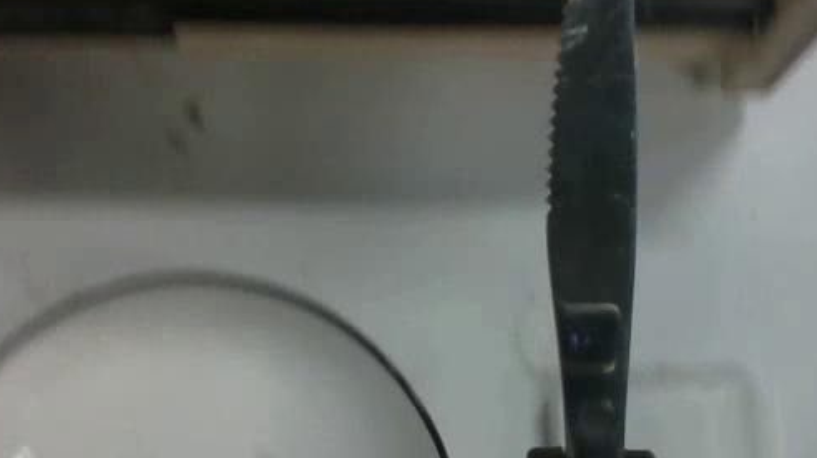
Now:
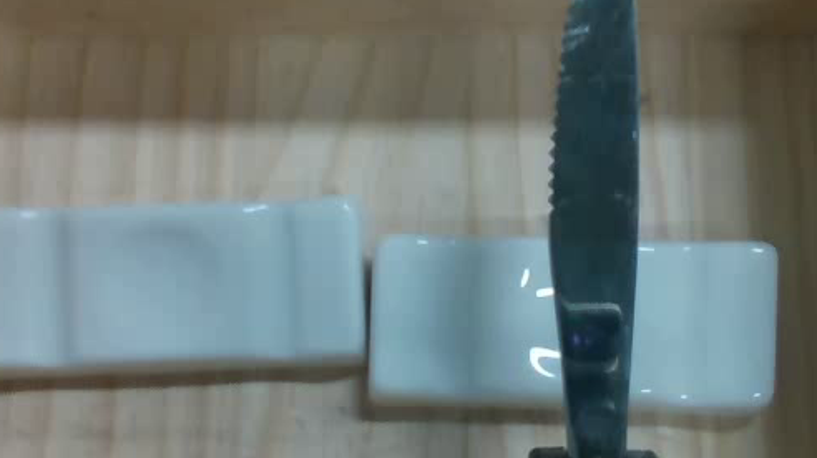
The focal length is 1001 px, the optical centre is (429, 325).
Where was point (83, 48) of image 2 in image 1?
out of view
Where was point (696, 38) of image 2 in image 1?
out of view
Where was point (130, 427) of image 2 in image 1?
out of view
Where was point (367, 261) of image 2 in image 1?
out of view
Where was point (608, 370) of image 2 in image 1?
moved
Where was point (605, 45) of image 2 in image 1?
moved
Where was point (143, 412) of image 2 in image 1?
out of view
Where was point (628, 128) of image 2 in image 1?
moved
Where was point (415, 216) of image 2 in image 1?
out of view
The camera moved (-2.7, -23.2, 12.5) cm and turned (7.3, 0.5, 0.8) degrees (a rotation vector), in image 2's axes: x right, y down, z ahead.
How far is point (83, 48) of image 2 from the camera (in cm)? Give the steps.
Same point in image 1: out of view, so can't triangulate
Depth by eye ≈ 28.9 cm
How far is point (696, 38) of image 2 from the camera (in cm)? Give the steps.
Same point in image 1: out of view, so can't triangulate
Depth by eye ≈ 28.8 cm
